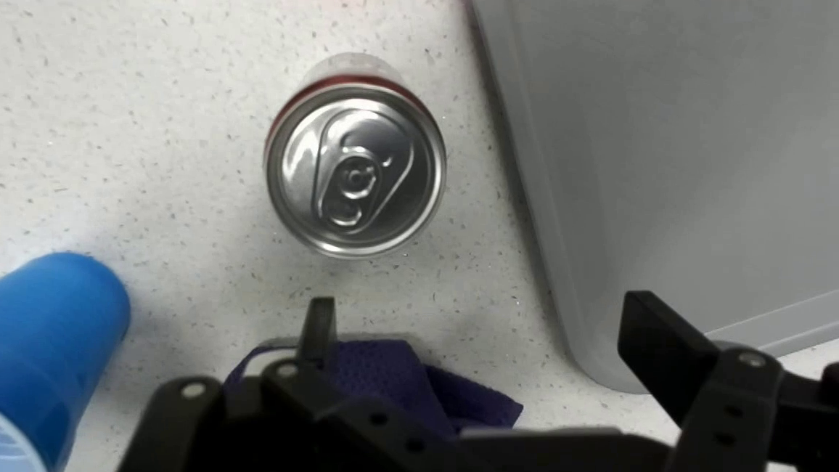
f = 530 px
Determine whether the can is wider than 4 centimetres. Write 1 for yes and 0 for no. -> 1
